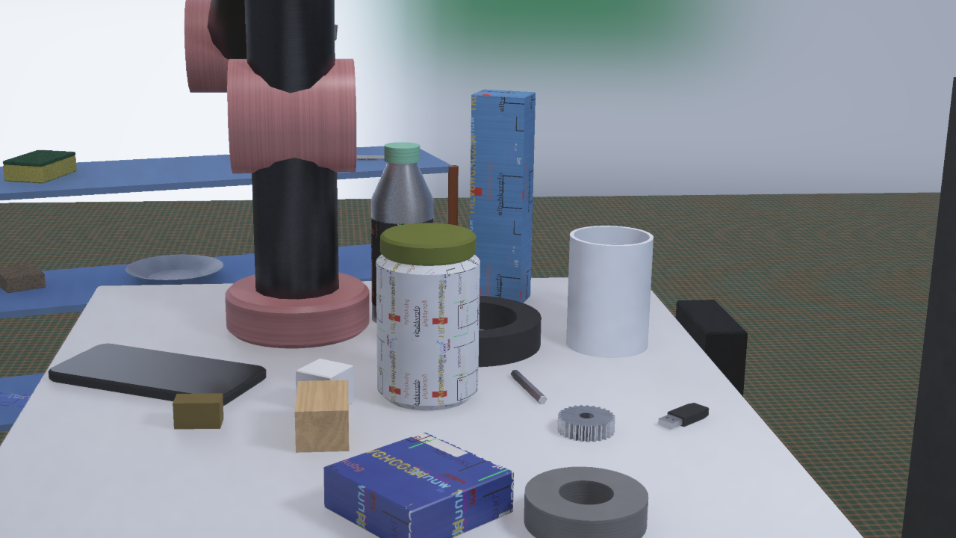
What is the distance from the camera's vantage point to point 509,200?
1122 millimetres

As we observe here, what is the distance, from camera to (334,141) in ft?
3.285

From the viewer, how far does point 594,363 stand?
1004 millimetres

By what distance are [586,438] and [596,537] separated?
15.4 cm

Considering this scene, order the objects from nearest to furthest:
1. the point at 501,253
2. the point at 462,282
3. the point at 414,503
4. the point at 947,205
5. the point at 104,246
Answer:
the point at 414,503 → the point at 462,282 → the point at 501,253 → the point at 947,205 → the point at 104,246

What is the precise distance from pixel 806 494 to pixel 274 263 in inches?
18.44

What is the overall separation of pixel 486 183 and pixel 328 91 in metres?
0.190

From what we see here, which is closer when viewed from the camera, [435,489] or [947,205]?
[435,489]

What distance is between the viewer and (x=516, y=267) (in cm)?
113.6

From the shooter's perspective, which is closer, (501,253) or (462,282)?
(462,282)

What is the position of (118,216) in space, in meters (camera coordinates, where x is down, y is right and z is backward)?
(-0.211, -1.444, -5.112)

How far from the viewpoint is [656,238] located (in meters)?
4.877

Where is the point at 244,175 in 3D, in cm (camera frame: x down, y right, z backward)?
(-15.6, -38.7, -211.3)

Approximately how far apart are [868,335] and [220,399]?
126.16 inches

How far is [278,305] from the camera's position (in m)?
1.021

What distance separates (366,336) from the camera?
1.060 meters

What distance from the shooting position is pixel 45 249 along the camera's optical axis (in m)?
4.594
